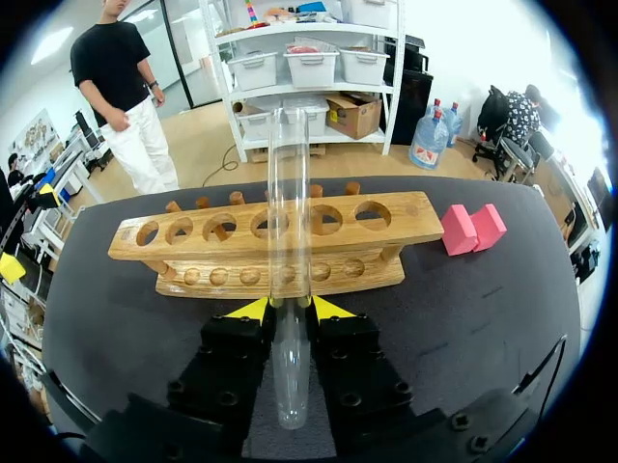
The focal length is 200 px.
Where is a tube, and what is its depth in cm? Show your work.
Pixel: (282, 190)
Endpoints: (269, 269), (309, 269)
Size in pixels = 309 - 269 = 40 px
Actual size ≈ 1.9 cm
Distance from the camera = focal length × actual size / size in pixels = 200 × 1.9 / 40 = 9.5 cm
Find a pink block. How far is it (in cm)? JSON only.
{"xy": [460, 233], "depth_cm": 15.8}
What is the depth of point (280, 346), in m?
0.088
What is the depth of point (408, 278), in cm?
16.9
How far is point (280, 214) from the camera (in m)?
0.095
